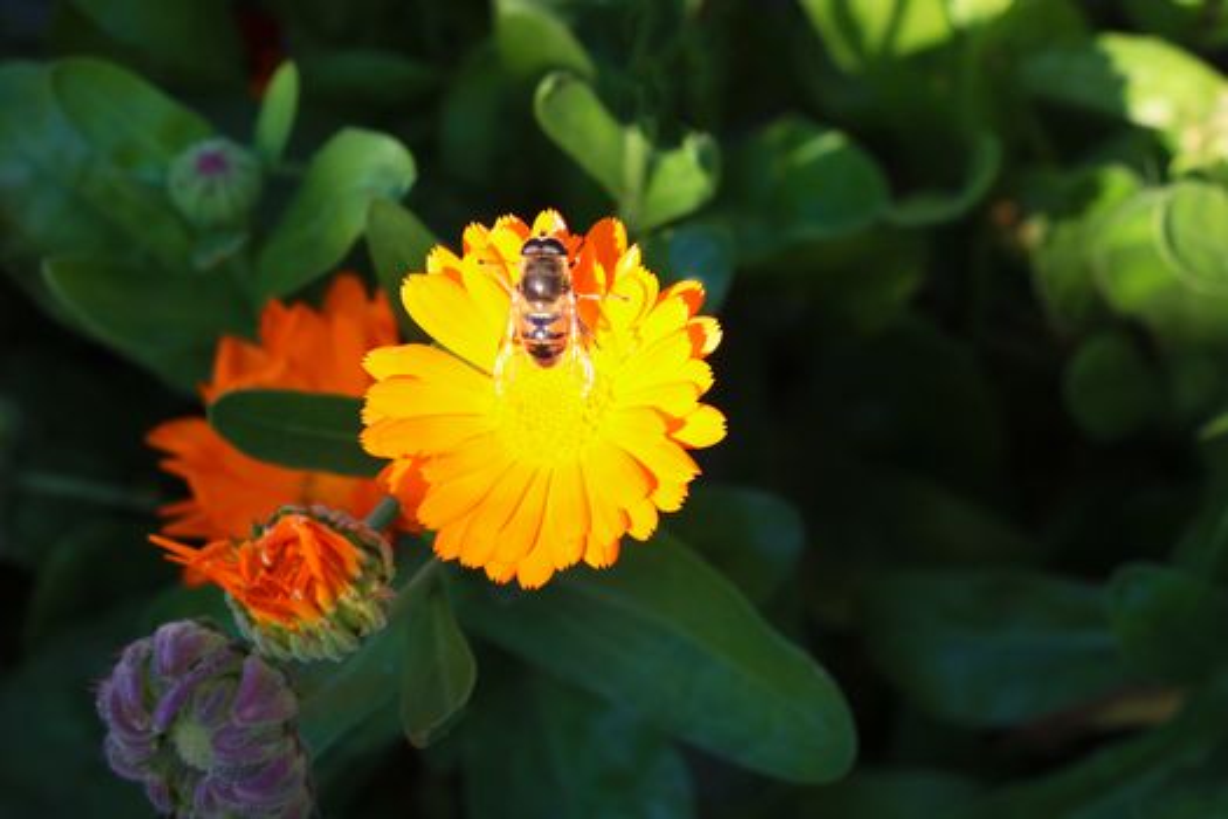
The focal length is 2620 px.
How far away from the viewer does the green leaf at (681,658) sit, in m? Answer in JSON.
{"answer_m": 0.318}

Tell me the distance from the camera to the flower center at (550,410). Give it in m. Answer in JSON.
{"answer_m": 0.298}

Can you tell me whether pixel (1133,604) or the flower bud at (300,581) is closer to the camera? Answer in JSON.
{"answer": "flower bud at (300,581)"}

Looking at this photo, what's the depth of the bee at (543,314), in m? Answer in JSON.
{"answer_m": 0.280}

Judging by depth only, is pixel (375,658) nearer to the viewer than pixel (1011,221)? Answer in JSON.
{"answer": true}

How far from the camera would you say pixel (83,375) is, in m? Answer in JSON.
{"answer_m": 0.398}

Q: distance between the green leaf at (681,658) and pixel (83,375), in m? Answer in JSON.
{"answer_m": 0.125}

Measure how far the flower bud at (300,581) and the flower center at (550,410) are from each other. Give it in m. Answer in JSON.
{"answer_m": 0.042}

